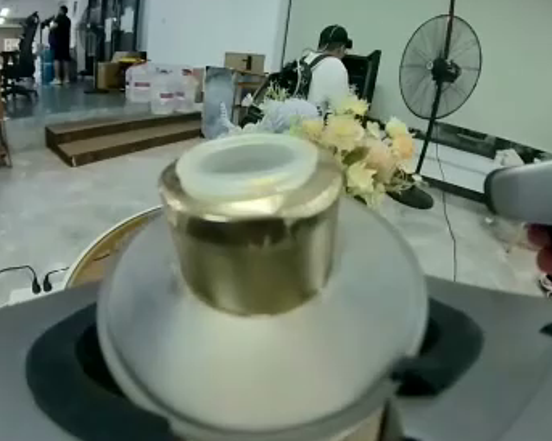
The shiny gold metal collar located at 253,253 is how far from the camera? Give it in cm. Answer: about 6.6 cm
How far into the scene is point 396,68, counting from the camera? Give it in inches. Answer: about 77.2 in
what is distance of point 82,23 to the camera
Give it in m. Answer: about 3.330 m
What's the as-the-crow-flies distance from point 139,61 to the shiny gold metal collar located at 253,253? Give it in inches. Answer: about 159.7 in
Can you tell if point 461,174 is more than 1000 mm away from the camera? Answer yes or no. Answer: yes
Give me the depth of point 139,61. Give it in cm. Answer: about 273.0 cm
